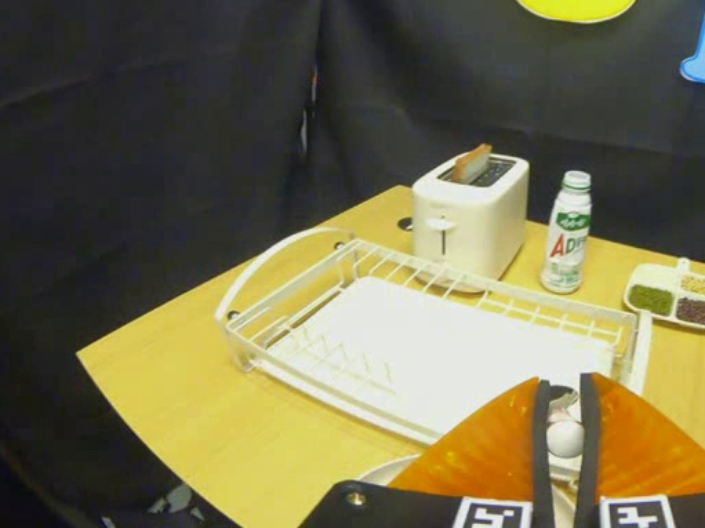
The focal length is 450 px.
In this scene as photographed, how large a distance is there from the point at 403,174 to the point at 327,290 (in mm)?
523

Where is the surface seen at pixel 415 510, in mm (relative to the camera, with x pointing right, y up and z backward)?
(5, -53, -74)

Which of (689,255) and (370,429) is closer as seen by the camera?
(370,429)

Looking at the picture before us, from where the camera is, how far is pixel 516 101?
2.737ft

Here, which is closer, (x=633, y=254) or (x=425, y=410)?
(x=425, y=410)

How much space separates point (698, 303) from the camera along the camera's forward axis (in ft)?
1.63

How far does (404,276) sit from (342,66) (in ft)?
2.16

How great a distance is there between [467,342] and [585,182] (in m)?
0.28

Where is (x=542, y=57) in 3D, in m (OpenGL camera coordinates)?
(0.351, 0.482, -0.762)

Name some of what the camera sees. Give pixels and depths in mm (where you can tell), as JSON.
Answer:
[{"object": "spoon", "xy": [564, 439]}, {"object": "wooden table", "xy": [231, 434], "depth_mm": 442}, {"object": "plate", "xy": [385, 473]}, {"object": "dish rack", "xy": [424, 338], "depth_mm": 529}]

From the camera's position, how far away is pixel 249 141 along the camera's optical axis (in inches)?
39.42

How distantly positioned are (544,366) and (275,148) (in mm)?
848

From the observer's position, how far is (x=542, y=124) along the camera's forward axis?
0.82m

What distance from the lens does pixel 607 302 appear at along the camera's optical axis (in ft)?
1.84

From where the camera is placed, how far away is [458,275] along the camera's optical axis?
1.770ft

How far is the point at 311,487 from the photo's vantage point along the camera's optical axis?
377mm

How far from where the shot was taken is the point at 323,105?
3.524ft

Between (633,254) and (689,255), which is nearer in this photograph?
(633,254)
